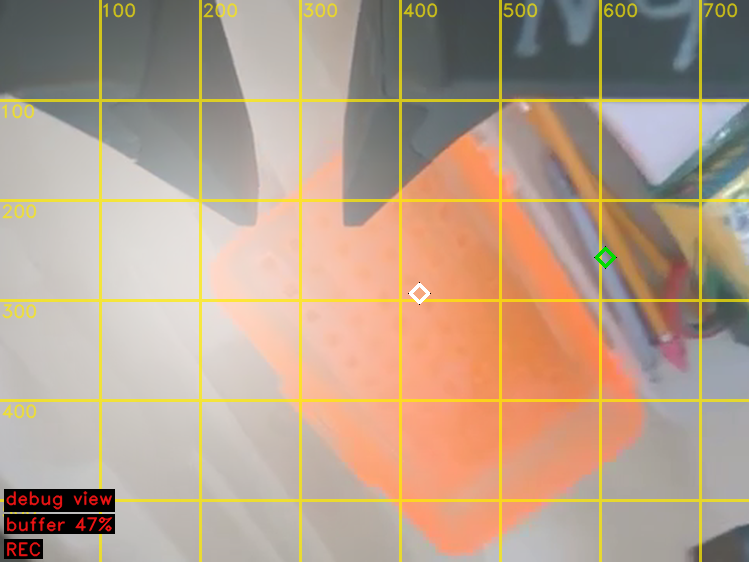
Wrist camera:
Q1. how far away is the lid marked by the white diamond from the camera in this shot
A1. 27.6cm

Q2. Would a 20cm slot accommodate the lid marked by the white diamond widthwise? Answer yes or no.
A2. yes

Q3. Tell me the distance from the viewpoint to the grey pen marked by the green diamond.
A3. 26.1cm

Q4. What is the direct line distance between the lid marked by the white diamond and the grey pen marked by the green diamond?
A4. 9.9cm

